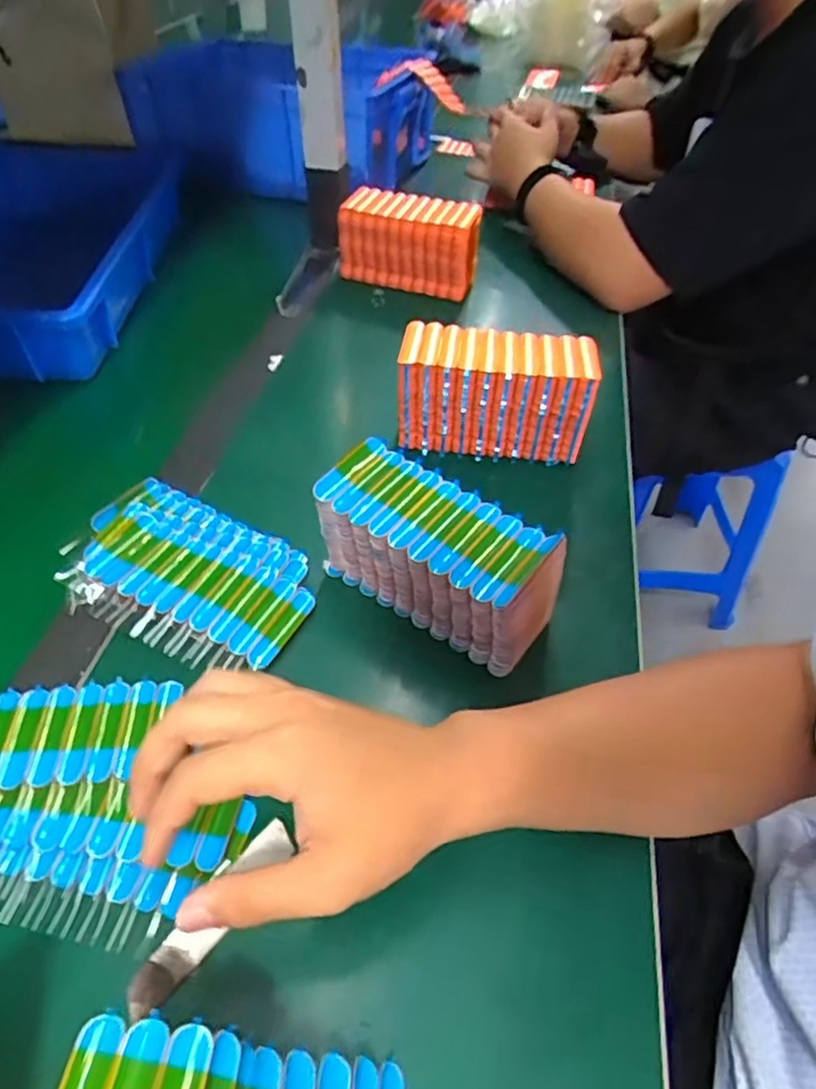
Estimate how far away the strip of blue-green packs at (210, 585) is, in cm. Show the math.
Edges: (90, 521), (302, 623)
Actual size: about 16.6 cm
Apparent size = sqrt((302 - 90)^2 + (623 - 521)^2) = 235 px
Focal length: about 650 px
Depth = focal length * actual size / apparent size = 650 * 16.6 / 235 = 45.9 cm
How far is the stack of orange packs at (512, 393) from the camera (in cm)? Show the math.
Edges: (397, 385), (595, 402)
Actual size: about 16.8 cm
Apparent size = sqrt((595 - 397)^2 + (402 - 385)^2) = 199 px
Depth = focal length * actual size / apparent size = 650 * 16.8 / 199 = 54.9 cm
